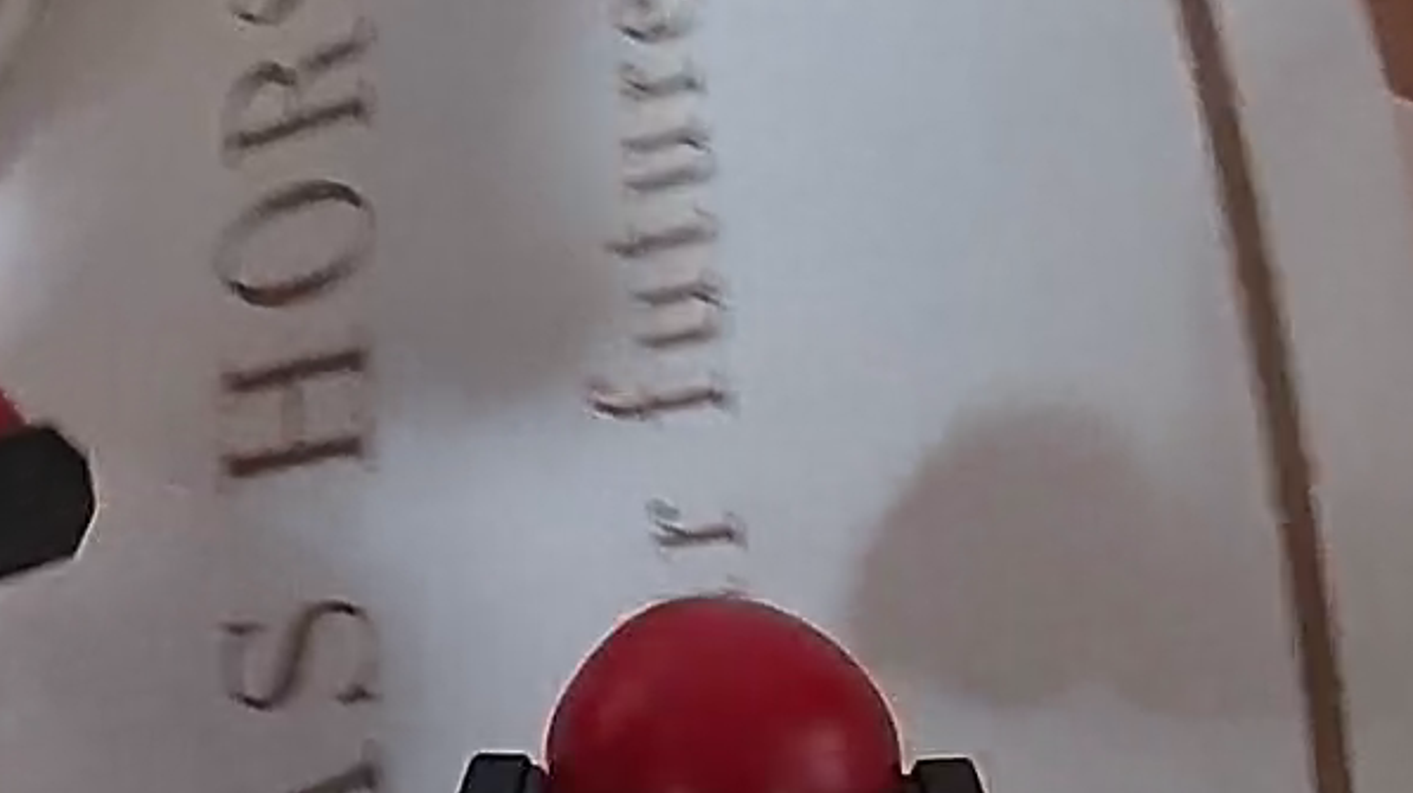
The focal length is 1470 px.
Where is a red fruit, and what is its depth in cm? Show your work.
Location: (720, 758)
Endpoints: (550, 787), (900, 787)
Apparent size = 900 - 550 = 350 px
Actual size: about 2.7 cm
Distance from the camera = focal length * actual size / apparent size = 1470 * 2.7 / 350 = 11.3 cm
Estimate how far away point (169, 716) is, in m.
0.212
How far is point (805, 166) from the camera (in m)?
0.194
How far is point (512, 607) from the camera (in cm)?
19.6
